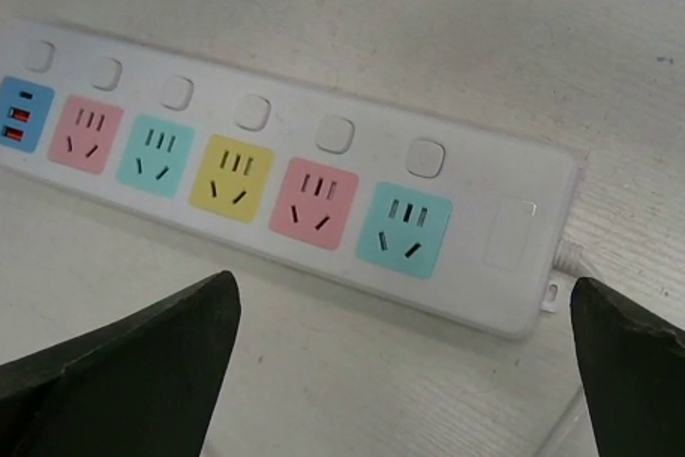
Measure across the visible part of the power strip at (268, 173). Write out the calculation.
True span ≈ 7.5 cm
Edges: (248, 249), (292, 85)
Apparent span = √((292 - 248)² + (249 - 85)²) = 170 px
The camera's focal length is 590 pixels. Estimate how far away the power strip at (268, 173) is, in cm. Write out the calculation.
Distance = focal length · true span / apparent span = 590 · 7.5 / 170 = 26.0 cm
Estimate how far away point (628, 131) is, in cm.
25.9
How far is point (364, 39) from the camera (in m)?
0.291
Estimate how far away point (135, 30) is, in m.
0.320
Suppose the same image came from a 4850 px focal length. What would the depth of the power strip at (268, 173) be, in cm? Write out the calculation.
Distance = focal length · true span / apparent span = 4850 · 7.5 / 170 = 214.0 cm
